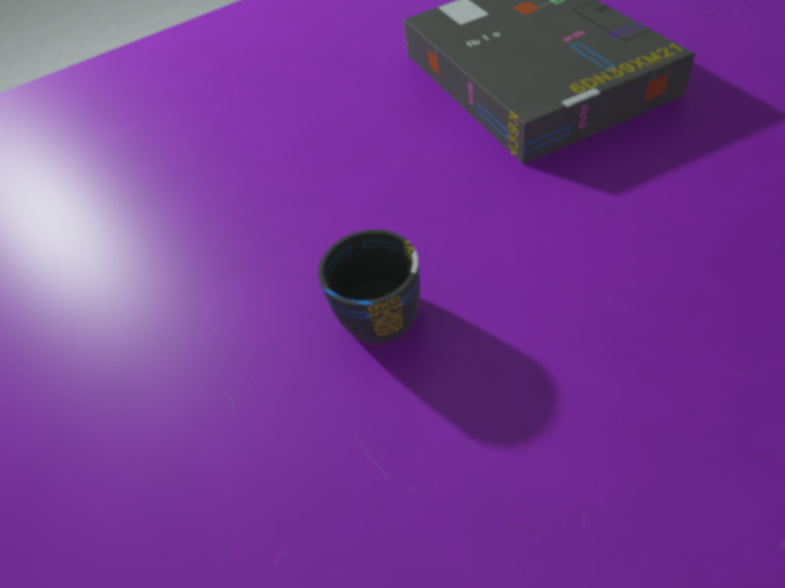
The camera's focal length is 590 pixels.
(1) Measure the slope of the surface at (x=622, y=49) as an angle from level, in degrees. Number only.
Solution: 0
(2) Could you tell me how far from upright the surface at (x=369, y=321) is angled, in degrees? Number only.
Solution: 4
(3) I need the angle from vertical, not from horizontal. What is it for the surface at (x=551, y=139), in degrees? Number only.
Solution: 0
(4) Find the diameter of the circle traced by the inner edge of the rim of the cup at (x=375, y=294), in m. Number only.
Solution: 0.047
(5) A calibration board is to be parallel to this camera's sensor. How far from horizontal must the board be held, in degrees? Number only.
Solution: 40
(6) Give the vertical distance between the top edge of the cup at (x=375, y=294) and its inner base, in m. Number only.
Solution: 0.035
